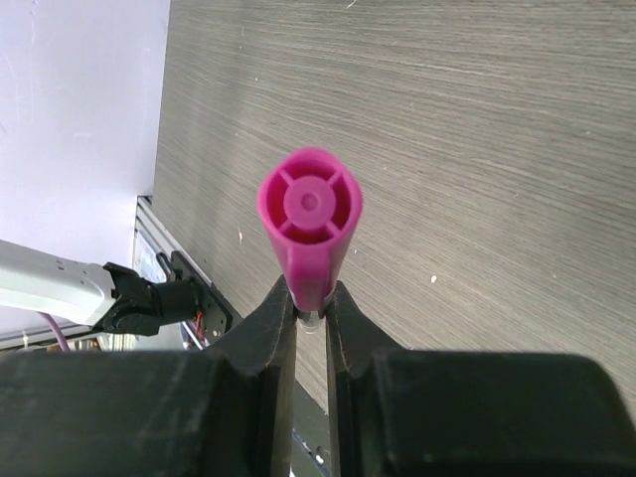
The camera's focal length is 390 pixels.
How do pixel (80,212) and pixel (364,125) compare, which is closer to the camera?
Pixel (364,125), it seems.
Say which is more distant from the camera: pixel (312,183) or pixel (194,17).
Farther: pixel (194,17)
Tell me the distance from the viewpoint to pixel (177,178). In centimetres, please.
It's roughly 63.2 centimeters from the lens.
